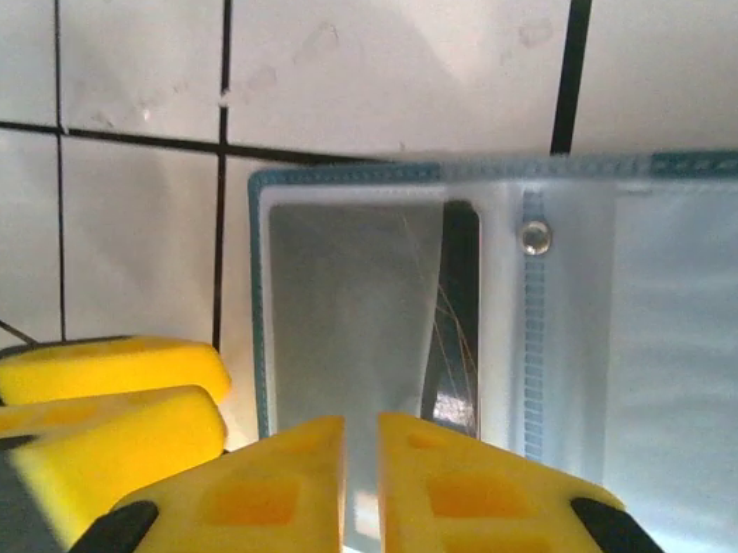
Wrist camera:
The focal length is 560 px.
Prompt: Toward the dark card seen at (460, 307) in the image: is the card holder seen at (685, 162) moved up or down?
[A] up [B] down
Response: B

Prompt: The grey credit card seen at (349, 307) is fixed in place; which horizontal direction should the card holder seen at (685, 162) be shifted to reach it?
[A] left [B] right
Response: A

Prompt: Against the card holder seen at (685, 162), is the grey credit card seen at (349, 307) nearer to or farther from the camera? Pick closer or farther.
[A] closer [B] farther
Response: B

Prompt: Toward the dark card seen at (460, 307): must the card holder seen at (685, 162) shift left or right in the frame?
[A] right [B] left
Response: B

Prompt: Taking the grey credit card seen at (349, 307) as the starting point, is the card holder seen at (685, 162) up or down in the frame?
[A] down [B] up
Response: B

